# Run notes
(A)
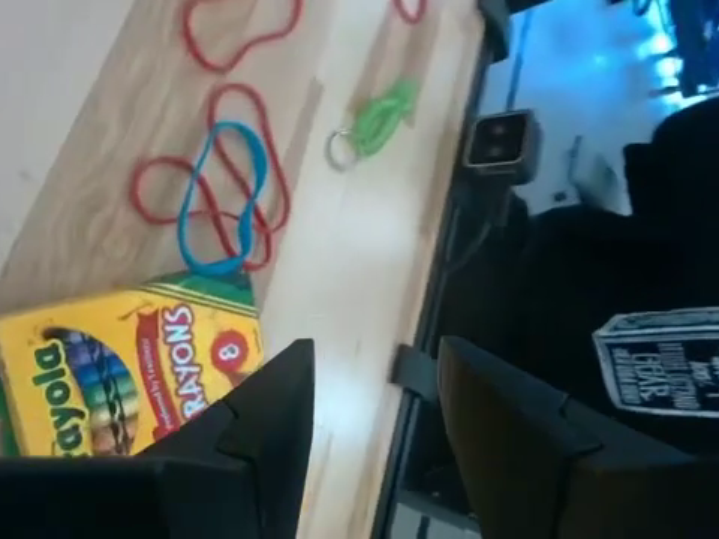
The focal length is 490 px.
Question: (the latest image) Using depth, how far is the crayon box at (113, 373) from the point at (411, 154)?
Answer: 23.0 cm

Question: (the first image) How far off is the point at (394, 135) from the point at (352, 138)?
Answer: 4.3 cm

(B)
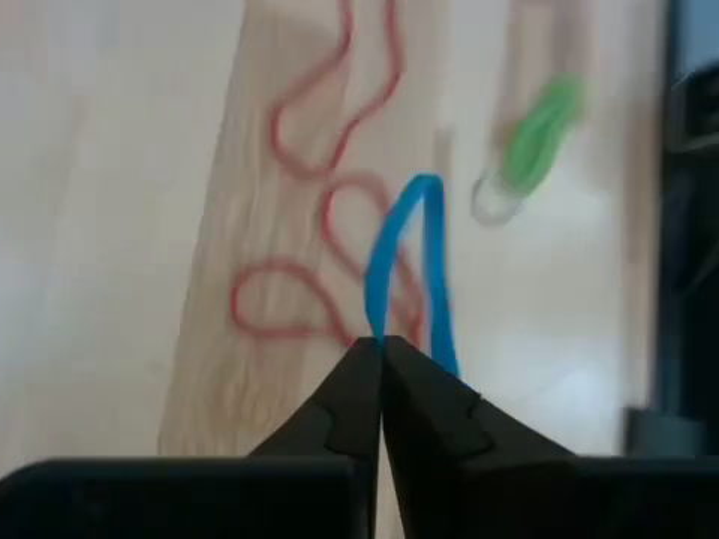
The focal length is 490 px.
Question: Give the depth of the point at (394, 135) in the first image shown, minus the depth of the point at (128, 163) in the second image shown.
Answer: 15.1 cm

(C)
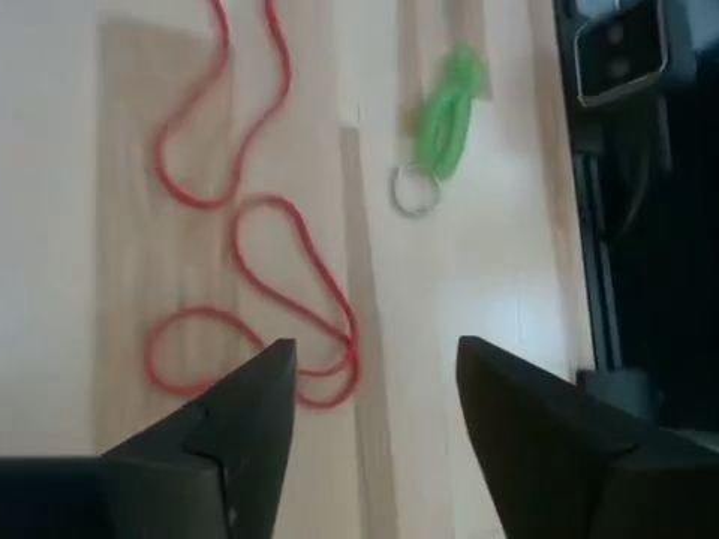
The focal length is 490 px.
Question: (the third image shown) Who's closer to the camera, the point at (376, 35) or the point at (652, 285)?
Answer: The point at (376, 35)

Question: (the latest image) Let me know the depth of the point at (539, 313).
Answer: 24.2 cm

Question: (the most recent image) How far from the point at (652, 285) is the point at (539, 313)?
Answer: 8.6 cm

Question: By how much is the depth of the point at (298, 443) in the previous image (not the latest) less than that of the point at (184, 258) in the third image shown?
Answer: 10.2 cm

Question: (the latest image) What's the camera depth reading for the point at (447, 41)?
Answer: 23.6 cm

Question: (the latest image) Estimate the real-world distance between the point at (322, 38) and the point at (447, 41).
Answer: 6.9 cm

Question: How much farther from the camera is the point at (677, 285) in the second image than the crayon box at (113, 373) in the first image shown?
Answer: 10.4 cm

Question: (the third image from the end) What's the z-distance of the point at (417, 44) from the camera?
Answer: 33.3 cm

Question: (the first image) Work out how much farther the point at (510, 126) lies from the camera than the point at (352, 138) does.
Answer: 6.9 cm

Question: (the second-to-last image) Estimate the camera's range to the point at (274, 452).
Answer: 5.8 cm

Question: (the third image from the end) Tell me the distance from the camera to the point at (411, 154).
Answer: 32.6 cm

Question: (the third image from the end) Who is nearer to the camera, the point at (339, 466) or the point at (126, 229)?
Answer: The point at (126, 229)

